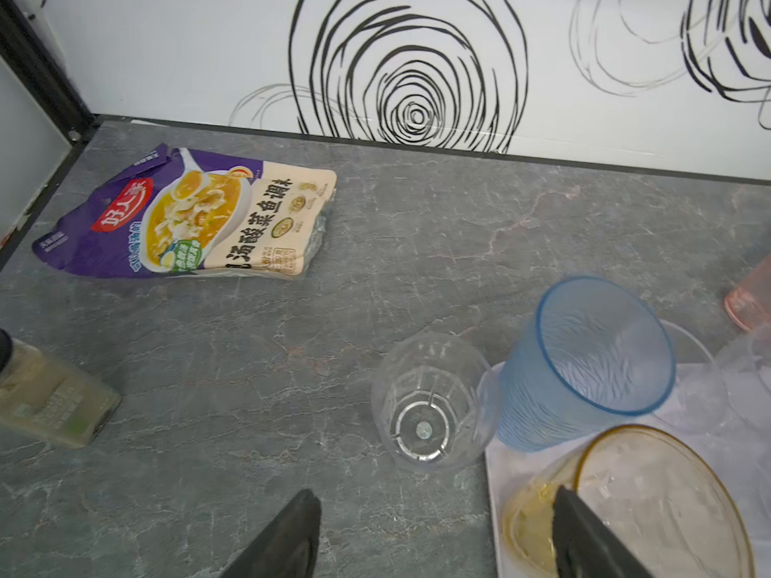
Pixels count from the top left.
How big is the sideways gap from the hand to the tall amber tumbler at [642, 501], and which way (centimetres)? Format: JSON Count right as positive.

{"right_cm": 9.9}

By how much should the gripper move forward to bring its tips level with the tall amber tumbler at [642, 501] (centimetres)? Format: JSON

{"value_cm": 4.7}

